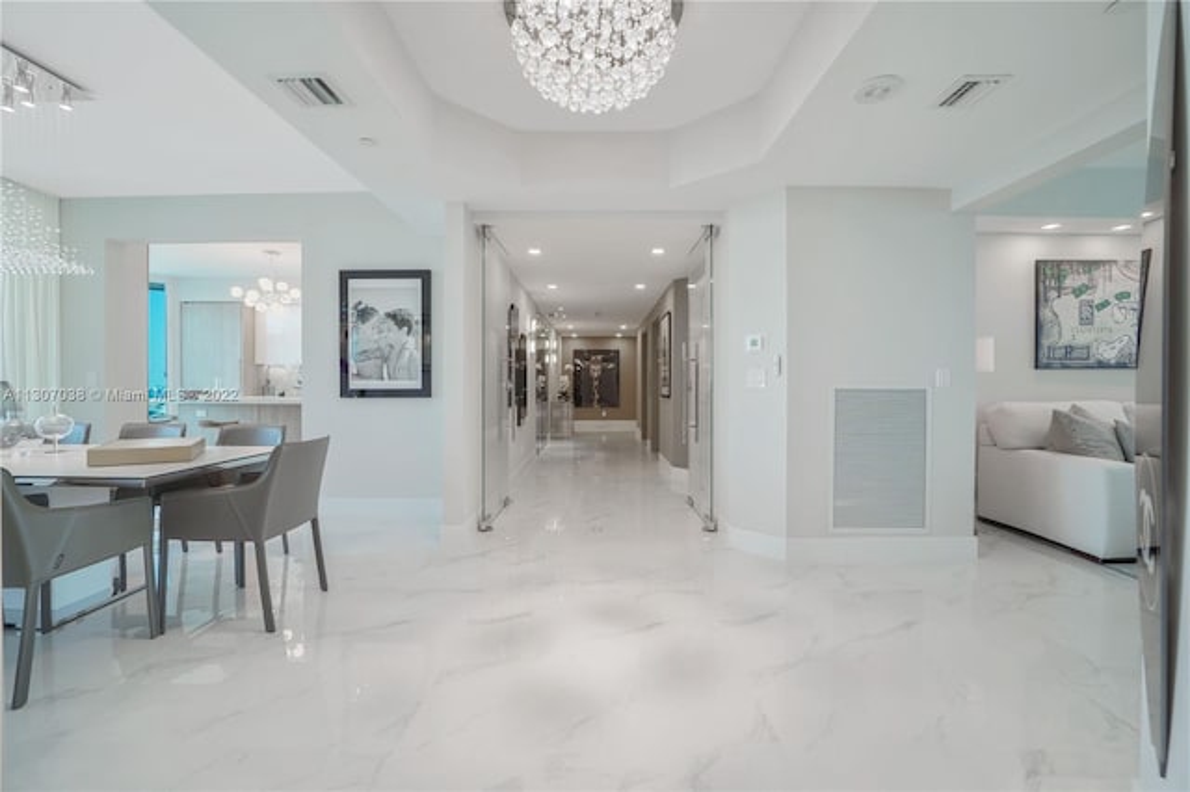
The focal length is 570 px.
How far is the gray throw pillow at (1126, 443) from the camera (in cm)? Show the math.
Endpoints: (1119, 419), (1132, 463)
Actual span ~ 33.3 cm
Apparent span = sqrt((1132 - 1119)**2 + (463 - 419)**2) = 46 px
Depth = focal length * actual span / apparent span = 570 * 33.3 / 46 = 412.6 cm
